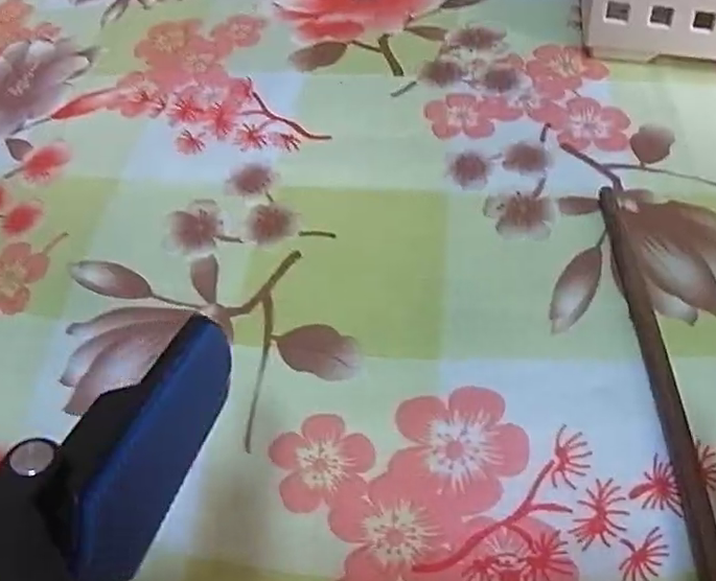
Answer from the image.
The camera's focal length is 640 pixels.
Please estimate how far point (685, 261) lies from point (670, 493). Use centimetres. The distance is about 7.0 centimetres.
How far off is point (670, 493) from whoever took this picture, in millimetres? The camera is 135 millimetres from point (670, 493).
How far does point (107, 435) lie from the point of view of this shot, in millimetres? Depth: 90 millimetres.
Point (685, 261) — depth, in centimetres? 16.9 centimetres, roughly.
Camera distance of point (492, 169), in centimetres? It's roughly 19.8 centimetres from the lens.
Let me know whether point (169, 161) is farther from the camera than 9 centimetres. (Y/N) Y
